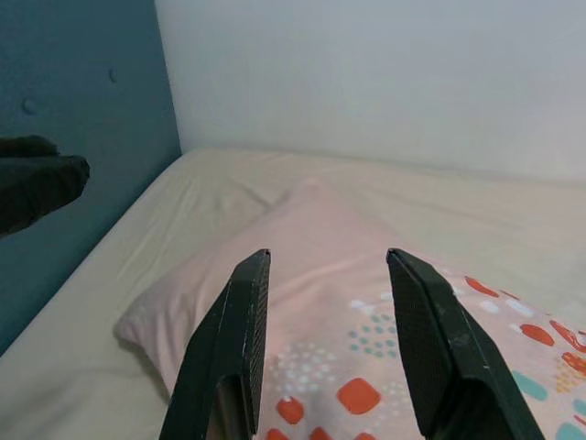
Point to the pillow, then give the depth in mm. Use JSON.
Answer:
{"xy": [320, 302], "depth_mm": 378}

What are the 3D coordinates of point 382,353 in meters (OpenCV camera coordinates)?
(0.078, 0.122, 0.326)

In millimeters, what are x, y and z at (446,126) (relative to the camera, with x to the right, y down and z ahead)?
(370, -215, 896)

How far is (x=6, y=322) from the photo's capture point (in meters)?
0.558

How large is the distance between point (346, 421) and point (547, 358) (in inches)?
7.38

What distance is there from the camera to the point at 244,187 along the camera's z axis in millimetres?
858

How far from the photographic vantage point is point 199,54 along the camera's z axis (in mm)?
897

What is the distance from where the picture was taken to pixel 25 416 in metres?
0.458

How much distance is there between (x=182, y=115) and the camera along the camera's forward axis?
3.245 ft

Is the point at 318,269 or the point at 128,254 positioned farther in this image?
the point at 128,254

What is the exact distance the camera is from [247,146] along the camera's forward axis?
1.008 m

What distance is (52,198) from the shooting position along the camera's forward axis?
0.155 metres

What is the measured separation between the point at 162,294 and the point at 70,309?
0.232 meters

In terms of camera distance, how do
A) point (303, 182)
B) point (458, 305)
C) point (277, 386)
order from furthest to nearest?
point (303, 182) → point (277, 386) → point (458, 305)

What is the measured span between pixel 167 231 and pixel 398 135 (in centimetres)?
59.5

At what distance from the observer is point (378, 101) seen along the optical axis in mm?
890

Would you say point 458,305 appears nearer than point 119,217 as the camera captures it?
Yes

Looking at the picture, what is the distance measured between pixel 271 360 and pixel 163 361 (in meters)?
0.157
